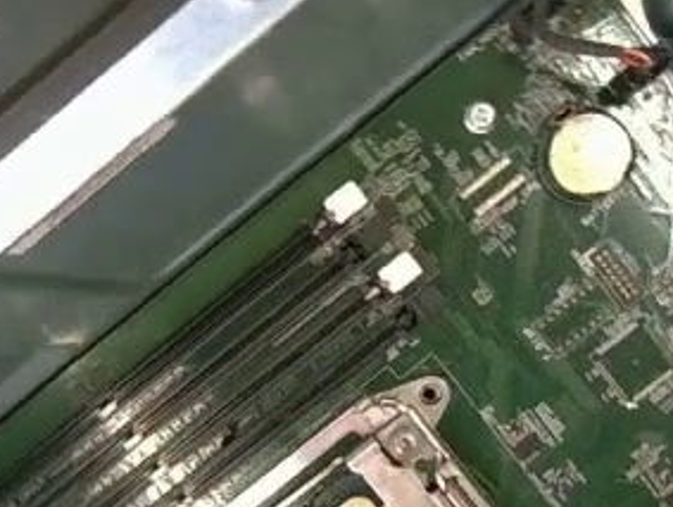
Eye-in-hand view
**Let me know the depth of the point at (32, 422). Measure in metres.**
0.239 metres

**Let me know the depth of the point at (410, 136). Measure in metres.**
0.241 metres

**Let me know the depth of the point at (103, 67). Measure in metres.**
0.092 metres

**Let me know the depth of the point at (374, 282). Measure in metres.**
0.227 metres

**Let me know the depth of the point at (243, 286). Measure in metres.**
0.237 metres

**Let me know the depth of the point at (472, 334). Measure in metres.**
0.238 metres

